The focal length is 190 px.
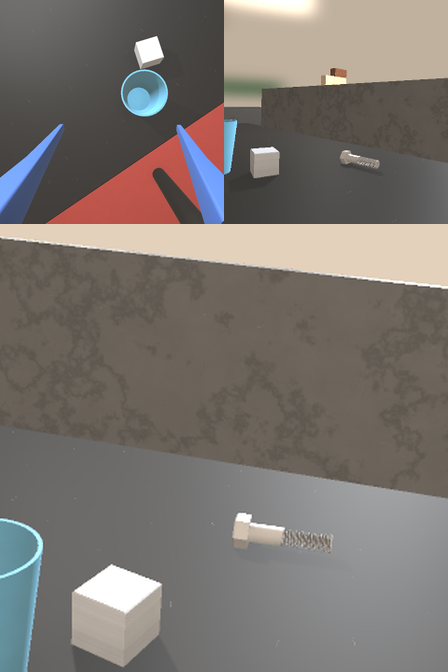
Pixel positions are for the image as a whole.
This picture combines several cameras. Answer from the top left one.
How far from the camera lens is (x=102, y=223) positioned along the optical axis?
130.5 centimetres

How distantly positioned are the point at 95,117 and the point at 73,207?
108.0 cm

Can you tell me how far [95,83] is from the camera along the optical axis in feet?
1.538

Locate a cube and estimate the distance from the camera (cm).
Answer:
[148, 52], 41.6 cm

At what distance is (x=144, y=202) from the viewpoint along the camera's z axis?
1299mm

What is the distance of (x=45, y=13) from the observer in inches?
18.91

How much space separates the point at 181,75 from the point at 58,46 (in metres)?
0.308

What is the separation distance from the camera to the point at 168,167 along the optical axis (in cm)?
130.2

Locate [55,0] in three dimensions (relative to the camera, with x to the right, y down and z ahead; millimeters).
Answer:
(-137, -272, 481)

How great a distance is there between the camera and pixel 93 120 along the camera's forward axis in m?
0.465

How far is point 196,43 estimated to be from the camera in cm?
46.3

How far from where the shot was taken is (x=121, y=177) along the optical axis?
51.67 inches

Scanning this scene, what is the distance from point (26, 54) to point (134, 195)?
114.6 centimetres

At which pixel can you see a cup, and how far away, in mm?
[144, 92], 459 mm

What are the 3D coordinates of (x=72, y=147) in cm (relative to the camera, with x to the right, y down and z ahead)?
(-9.3, 8.4, 46.5)

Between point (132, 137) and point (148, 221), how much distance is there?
109.8 centimetres
